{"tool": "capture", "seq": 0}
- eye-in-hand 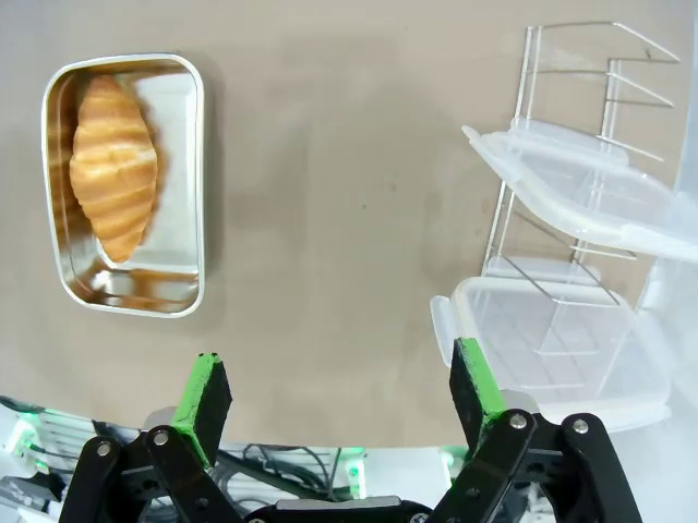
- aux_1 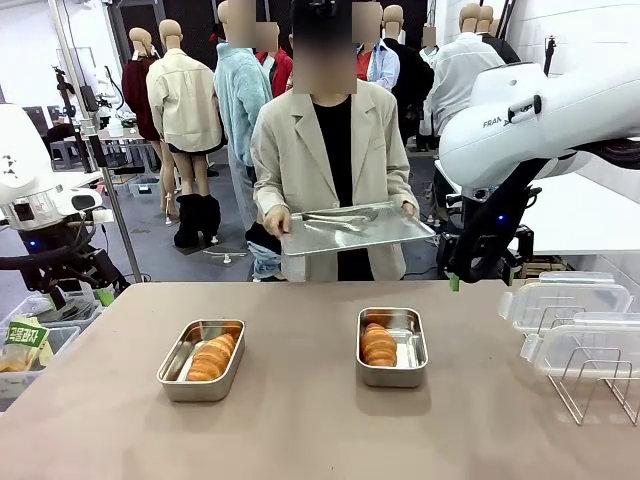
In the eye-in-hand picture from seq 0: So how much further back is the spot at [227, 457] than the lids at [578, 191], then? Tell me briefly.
The gap is 28.6 cm.

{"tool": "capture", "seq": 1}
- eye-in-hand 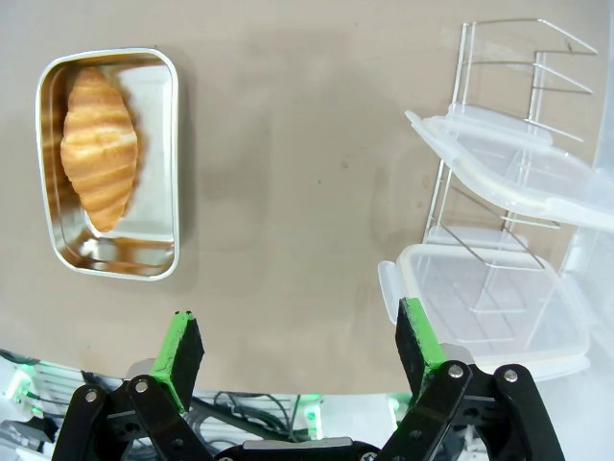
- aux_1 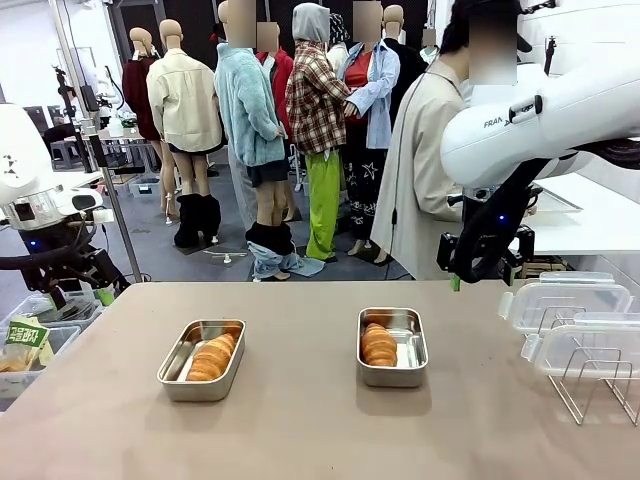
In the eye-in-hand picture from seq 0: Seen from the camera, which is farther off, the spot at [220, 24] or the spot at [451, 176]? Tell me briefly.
The spot at [451, 176] lies farther out.

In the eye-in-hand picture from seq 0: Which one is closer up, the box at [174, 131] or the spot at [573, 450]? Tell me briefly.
The spot at [573, 450].

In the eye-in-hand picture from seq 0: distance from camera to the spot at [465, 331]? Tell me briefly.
It's 25.2 cm away.

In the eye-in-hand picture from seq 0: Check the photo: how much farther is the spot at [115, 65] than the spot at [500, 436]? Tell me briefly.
Approximately 12.8 cm.

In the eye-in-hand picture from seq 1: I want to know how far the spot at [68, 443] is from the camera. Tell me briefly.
Close to 6.3 cm.

